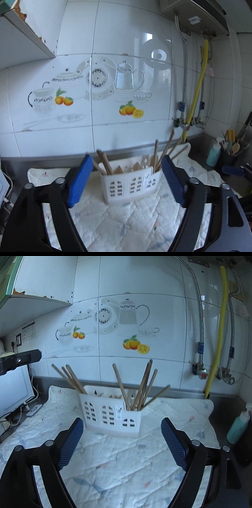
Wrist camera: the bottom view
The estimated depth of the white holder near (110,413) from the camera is thirty-three centimetres.
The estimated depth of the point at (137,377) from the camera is forty-seven centimetres.
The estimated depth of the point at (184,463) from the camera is six centimetres.
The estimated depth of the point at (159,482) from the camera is twenty centimetres.
